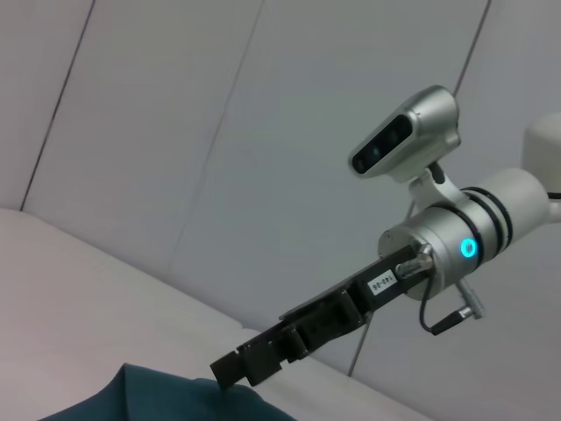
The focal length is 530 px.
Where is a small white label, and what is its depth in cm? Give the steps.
Pixel: (387, 280)
Edges: (370, 289), (394, 275)
Apparent size = sqrt((394 - 370)^2 + (289 - 275)^2) = 28 px
True size ≈ 2.3 cm
Distance from the camera = focal length * true size / apparent size = 530 * 2.3 / 28 = 43.5 cm
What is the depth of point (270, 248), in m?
0.938
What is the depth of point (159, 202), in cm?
104.3
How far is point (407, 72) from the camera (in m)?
0.874
